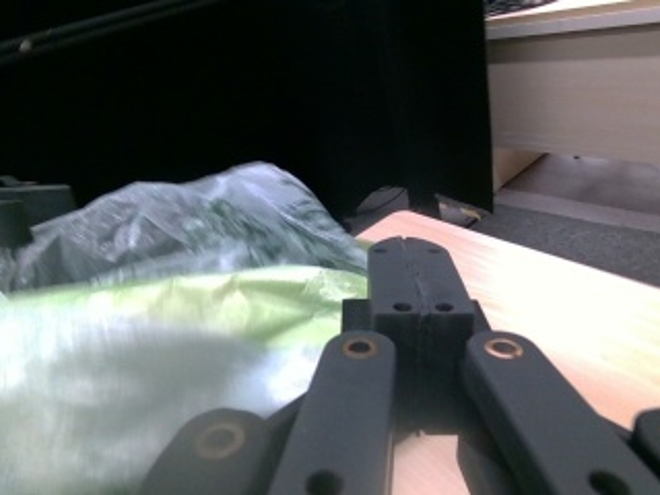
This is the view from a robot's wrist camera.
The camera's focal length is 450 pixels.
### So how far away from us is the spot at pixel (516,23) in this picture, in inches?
58.3 inches

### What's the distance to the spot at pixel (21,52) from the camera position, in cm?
104.4 centimetres

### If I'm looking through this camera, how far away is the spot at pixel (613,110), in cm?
138.4 centimetres

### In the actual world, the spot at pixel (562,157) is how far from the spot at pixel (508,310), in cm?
191.1 centimetres

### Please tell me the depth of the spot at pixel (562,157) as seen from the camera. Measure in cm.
206.5 centimetres

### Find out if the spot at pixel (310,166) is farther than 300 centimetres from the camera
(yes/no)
no

